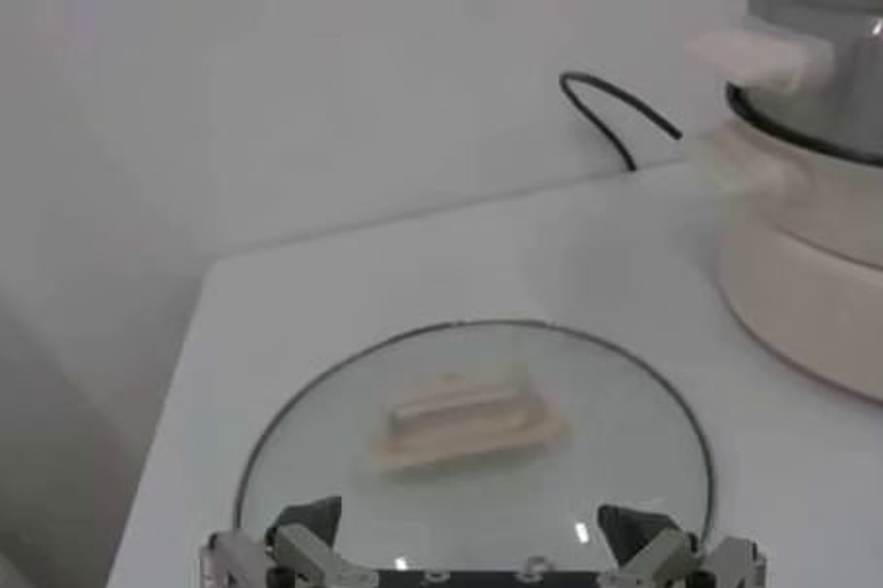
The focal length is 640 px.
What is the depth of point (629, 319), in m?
0.482
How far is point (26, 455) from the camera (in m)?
0.763
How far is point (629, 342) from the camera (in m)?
0.460
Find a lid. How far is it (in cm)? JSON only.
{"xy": [484, 427], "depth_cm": 36.1}
